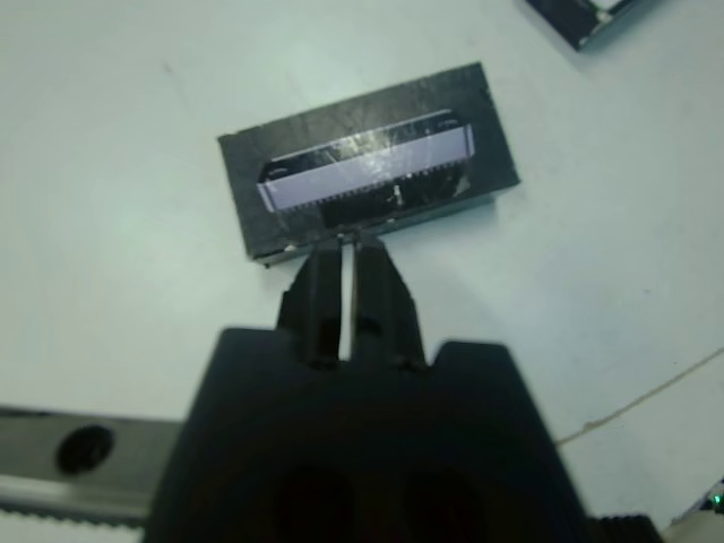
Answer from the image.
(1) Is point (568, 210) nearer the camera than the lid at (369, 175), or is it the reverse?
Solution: the lid at (369, 175)
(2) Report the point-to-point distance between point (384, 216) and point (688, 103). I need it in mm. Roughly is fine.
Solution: 180 millimeters
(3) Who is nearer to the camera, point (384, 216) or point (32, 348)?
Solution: point (384, 216)
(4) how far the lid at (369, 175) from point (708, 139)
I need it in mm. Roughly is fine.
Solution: 182 millimeters
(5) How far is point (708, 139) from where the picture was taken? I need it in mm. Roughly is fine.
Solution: 164 millimeters
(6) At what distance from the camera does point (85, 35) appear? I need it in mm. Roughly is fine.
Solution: 185 millimeters
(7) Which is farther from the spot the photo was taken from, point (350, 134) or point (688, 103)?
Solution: point (688, 103)
